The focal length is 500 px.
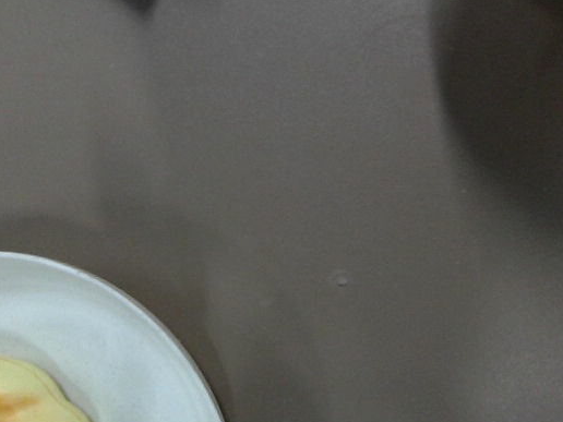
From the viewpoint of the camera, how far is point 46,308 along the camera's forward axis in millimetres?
231

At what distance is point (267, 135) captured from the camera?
21.6cm

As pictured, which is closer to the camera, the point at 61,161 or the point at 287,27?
the point at 287,27

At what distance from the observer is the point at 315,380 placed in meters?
0.222

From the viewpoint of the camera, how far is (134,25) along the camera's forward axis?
0.221 m

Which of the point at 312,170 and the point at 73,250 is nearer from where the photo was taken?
the point at 312,170

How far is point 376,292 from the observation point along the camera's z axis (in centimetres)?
21.5

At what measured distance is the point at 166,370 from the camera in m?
0.222

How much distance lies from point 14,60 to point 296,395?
19.8cm

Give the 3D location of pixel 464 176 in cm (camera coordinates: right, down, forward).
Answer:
(7.5, -1.4, 20.5)

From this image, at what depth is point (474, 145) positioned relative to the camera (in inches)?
7.99

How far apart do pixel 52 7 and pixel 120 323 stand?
145 mm

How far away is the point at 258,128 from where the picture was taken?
0.711 feet

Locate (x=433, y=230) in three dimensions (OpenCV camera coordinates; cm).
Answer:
(6.3, 0.8, 20.9)

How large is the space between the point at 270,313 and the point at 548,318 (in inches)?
4.53

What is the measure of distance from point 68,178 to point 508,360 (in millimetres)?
208

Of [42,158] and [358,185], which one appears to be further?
[42,158]

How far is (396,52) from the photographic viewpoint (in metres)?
0.205

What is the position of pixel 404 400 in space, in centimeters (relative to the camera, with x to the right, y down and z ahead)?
(5.2, 8.1, 21.7)

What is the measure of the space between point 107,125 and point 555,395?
223 millimetres

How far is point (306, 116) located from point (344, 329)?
0.093 meters
